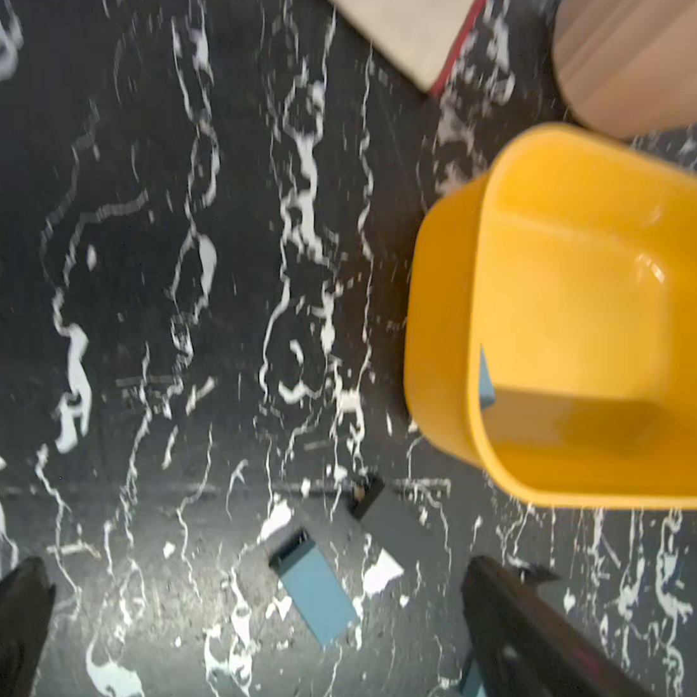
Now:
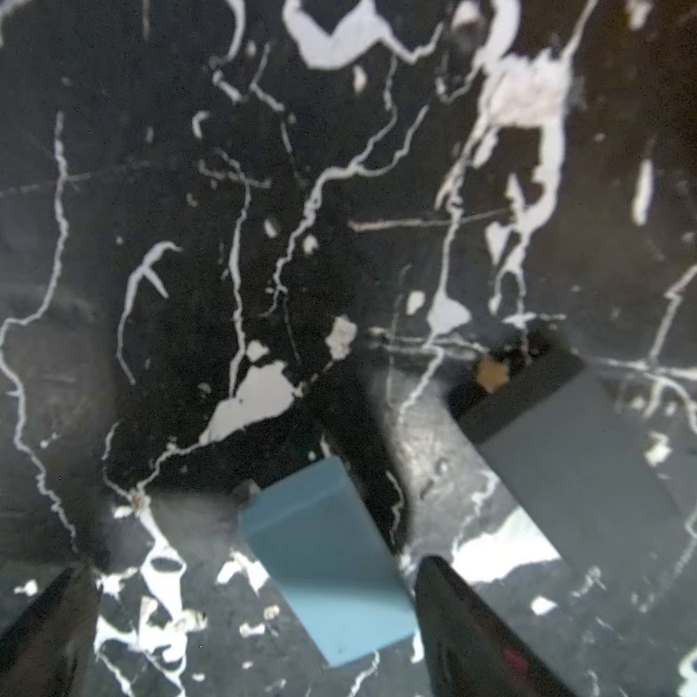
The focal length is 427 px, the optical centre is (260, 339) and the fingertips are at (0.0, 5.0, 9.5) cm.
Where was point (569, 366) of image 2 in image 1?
[381, 486]
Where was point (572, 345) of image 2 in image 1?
[382, 477]
